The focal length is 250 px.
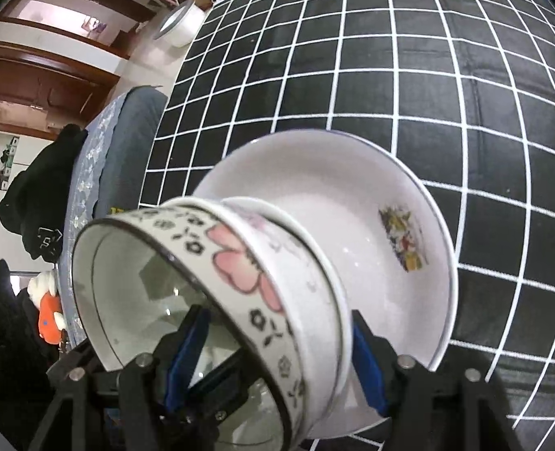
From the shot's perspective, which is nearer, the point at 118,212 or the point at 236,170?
the point at 236,170

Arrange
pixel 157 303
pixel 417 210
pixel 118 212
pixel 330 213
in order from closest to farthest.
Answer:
pixel 417 210 → pixel 157 303 → pixel 330 213 → pixel 118 212

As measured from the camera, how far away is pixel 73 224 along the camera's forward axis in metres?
0.50

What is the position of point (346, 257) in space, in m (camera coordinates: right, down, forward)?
(0.038, 0.017, 0.132)

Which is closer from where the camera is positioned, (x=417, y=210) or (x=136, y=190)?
(x=417, y=210)

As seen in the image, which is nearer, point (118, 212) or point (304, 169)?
point (304, 169)

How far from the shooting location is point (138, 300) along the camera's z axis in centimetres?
11.1

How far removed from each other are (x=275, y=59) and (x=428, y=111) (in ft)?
0.51

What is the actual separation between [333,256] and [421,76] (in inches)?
5.98

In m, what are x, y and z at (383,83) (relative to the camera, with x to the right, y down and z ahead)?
(0.079, -0.109, 0.154)

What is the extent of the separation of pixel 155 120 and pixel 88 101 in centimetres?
263.8

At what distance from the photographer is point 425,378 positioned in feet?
0.19

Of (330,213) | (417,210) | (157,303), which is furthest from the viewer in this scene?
(330,213)

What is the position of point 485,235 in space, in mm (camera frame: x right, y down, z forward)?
(125, 2, 110)

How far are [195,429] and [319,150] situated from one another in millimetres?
138

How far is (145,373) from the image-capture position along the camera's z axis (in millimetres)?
60

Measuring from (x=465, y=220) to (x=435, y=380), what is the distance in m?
0.10

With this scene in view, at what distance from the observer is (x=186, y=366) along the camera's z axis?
7.4 centimetres

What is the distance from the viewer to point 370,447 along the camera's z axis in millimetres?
118

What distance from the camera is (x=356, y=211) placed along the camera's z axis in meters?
0.13

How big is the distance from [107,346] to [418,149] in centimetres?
21.6

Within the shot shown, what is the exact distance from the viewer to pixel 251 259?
0.07 metres

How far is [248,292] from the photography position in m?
0.06
